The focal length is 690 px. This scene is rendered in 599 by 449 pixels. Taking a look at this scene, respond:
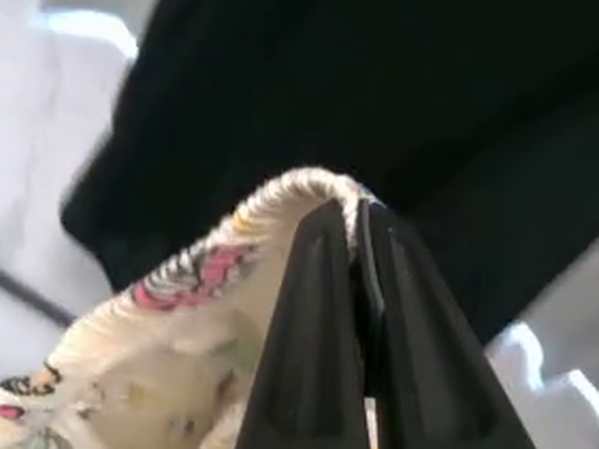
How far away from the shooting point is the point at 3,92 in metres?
1.063

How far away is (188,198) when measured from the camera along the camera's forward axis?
0.527 m

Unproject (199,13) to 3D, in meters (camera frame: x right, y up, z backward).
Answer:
(-0.068, 0.143, -0.472)

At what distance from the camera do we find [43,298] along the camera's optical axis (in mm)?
941

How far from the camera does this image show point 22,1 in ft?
3.813

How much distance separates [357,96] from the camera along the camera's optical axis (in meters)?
0.372

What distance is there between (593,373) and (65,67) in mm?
1163

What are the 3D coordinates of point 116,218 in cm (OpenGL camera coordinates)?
(-16.3, 0.5, -61.1)

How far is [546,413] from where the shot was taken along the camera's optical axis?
1367 millimetres

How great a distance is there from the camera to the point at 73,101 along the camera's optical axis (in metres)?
1.123

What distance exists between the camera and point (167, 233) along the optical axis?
0.562 m

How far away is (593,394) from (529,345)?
187 millimetres

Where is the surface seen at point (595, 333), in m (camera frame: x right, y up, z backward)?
(0.566, -0.209, -1.313)

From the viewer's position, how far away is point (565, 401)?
1403 mm
